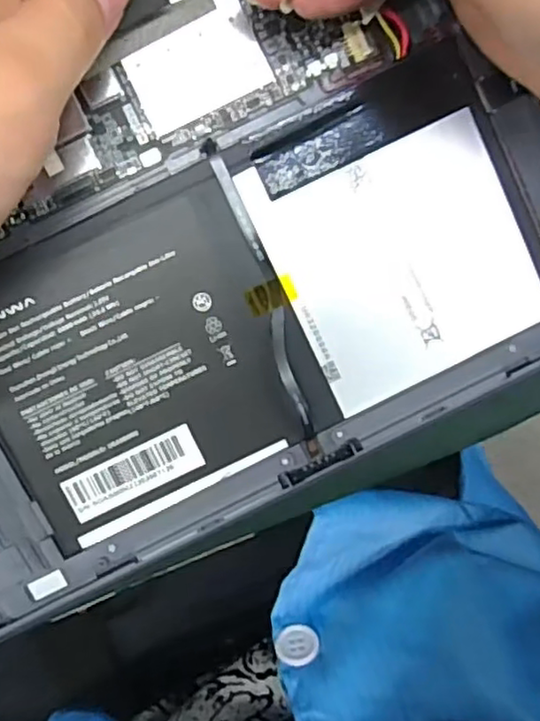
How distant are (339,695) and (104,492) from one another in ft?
0.495

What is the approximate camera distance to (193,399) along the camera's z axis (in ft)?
0.660

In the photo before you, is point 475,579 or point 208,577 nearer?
point 475,579

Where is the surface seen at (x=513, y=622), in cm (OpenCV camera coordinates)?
(9.2, 9.9, 26.2)

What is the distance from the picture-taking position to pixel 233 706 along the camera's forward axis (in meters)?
0.322

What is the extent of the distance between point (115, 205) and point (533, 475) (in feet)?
3.626

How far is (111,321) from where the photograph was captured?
0.194 m

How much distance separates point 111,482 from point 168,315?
0.181ft

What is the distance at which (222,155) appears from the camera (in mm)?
189

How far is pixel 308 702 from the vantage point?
0.287 metres

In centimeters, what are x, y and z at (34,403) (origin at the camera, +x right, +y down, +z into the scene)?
(-7.2, 1.3, 19.5)

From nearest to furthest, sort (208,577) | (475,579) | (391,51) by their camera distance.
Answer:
(391,51)
(475,579)
(208,577)

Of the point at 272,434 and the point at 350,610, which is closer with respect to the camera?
the point at 272,434

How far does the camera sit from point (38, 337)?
0.630 feet

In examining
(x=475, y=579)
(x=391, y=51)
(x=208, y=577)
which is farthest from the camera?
(x=208, y=577)

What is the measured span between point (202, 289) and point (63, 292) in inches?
1.64

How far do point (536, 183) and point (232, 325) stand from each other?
0.338 ft

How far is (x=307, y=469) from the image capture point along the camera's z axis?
21.0cm

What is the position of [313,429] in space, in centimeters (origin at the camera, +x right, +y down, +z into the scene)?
(1.3, 2.1, 20.8)

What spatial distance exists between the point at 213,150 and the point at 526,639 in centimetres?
20.6

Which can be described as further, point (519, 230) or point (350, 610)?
point (350, 610)

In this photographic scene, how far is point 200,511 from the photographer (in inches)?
8.13

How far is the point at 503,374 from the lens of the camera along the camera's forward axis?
0.211 m
